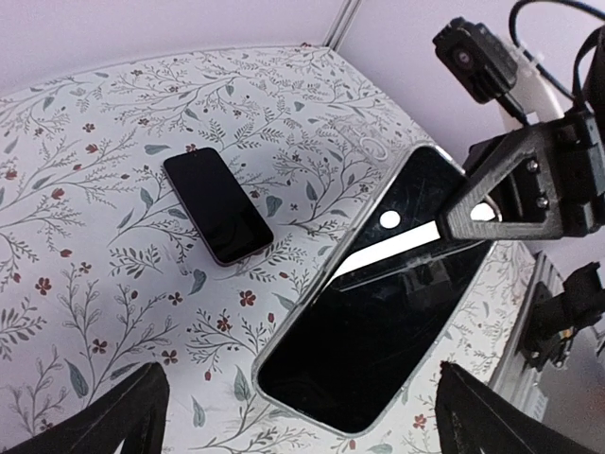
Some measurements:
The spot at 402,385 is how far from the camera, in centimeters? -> The spot at 402,385 sits about 15 cm away.
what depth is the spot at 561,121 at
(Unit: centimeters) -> Roughly 14 cm from the viewpoint.
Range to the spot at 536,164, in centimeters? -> Around 14 cm.
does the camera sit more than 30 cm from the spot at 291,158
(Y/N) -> Y.
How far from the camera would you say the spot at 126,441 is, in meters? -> Depth: 0.07 m.
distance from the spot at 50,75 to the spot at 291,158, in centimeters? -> Approximately 41 cm.
